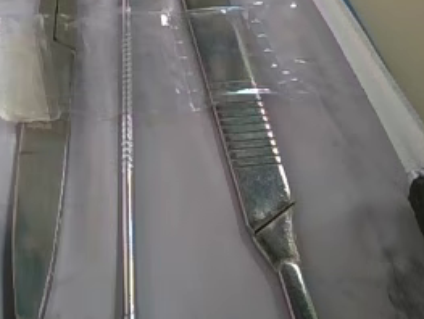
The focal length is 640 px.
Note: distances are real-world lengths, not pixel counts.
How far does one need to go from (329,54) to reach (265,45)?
0.044 feet

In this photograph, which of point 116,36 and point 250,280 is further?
point 116,36

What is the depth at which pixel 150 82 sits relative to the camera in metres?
0.125

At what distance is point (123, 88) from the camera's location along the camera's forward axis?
123 mm

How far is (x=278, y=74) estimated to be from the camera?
12.9cm

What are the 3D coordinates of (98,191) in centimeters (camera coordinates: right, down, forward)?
(-1.9, 0.5, 10.8)

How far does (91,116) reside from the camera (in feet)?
0.387

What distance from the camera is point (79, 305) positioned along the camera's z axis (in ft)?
0.310

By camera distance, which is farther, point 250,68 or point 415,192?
point 250,68

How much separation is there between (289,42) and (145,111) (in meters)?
0.036

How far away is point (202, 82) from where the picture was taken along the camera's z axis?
0.413ft

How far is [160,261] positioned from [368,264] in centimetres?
3.2

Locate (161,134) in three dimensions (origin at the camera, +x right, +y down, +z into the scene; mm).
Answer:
(-9, -5, 117)

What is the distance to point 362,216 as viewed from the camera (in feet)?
0.354

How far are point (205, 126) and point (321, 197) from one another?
2.5 centimetres

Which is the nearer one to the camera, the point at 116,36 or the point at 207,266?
the point at 207,266

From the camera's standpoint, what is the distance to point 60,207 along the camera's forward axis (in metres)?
0.105

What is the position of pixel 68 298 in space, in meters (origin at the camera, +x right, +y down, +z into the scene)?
(-0.022, 0.021, 0.095)

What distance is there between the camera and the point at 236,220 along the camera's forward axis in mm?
106

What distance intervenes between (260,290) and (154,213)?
2.1 centimetres
